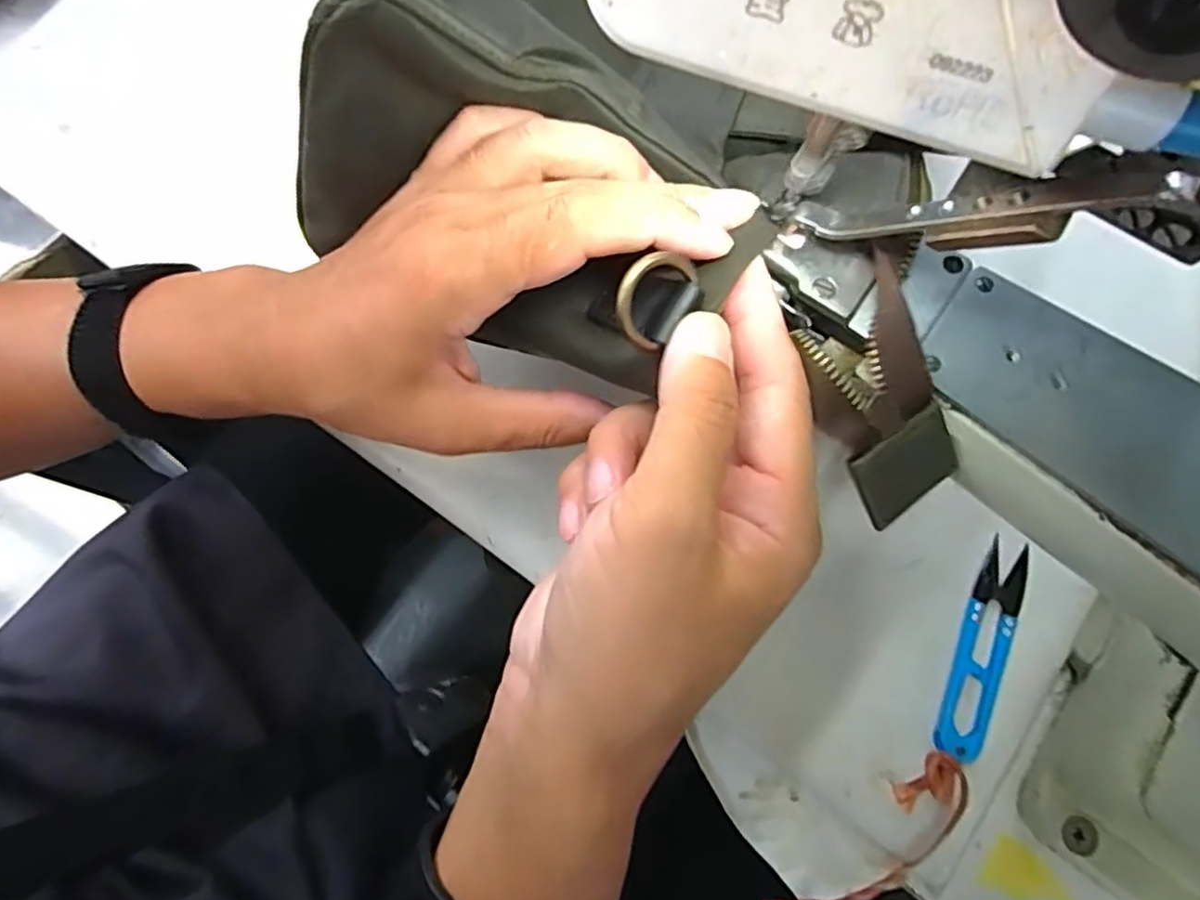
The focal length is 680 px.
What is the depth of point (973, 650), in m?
0.299
